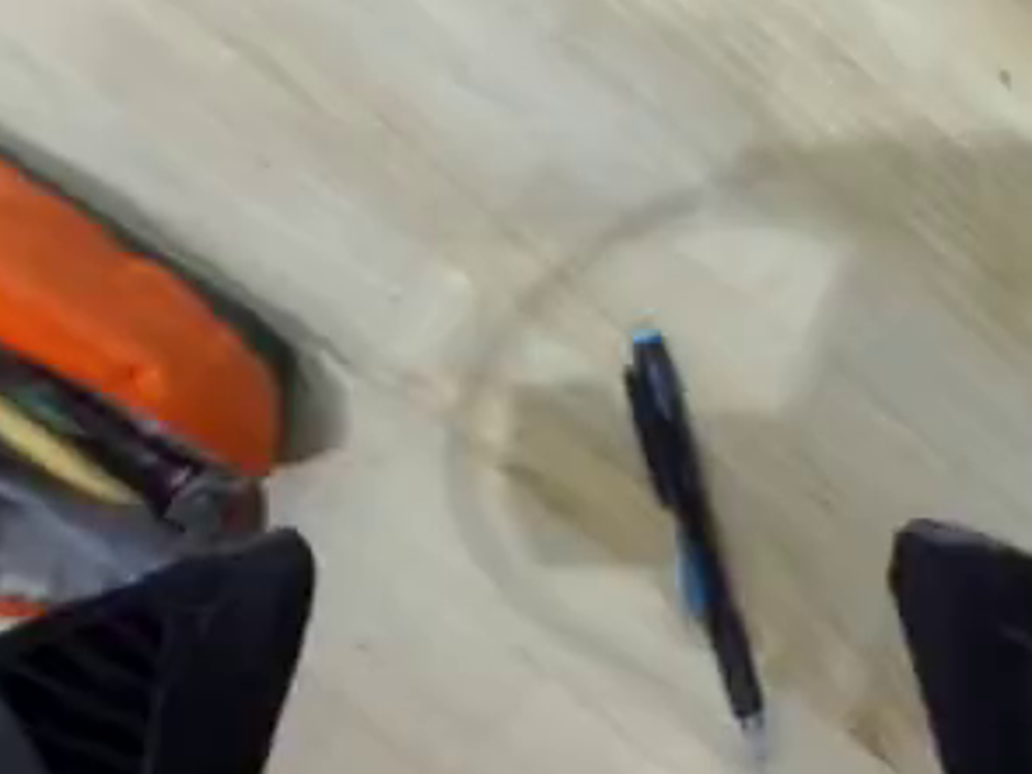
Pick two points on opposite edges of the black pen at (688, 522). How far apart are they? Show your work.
Physical span ≈ 14.6 cm
Opposite edges: (638, 335), (752, 758)
Apparent span = √((752 - 638)² + (758 - 335)²) = 438 px
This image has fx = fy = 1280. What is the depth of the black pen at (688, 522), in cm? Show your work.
Distance = focal length × physical span / apparent span = 1280 × 14.6 / 438 = 42.7 cm
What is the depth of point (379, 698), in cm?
43.4
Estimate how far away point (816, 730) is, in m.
0.42
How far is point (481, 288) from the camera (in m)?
0.41
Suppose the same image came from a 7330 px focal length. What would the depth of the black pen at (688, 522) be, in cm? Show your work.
Distance = focal length × physical span / apparent span = 7330 × 14.6 / 438 = 244.3 cm
